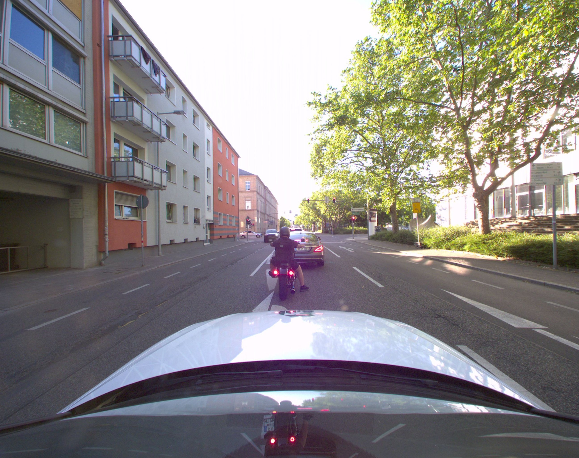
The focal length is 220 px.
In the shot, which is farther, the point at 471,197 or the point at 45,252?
the point at 471,197

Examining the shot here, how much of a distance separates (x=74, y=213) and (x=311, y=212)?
69.7 metres

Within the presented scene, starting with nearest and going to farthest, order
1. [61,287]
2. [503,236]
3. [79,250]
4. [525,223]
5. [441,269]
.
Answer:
[61,287], [441,269], [79,250], [503,236], [525,223]

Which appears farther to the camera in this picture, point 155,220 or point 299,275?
point 155,220

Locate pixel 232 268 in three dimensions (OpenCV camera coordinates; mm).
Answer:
(-2479, 1645, 8825)

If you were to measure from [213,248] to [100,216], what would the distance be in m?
9.27

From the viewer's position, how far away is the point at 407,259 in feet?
34.1

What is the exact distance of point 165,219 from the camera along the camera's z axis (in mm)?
14051

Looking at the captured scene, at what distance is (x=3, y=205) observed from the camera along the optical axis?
9103 mm

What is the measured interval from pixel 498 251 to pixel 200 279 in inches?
485

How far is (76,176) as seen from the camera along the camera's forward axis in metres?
7.99

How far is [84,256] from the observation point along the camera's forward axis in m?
8.90

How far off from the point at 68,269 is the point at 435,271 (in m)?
13.9

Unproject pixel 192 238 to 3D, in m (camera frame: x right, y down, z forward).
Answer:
(-8.23, 0.87, 17.59)

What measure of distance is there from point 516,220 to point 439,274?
1589cm

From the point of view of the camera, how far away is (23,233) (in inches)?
359

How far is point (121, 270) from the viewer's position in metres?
8.83

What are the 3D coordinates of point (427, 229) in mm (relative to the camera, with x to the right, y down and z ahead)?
(9197, 136, 14836)

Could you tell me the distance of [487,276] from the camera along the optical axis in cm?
682

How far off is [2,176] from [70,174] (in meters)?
1.56

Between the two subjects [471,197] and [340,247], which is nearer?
[471,197]

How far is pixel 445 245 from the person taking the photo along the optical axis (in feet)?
41.6

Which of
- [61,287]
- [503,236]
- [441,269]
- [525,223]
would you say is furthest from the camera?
[525,223]
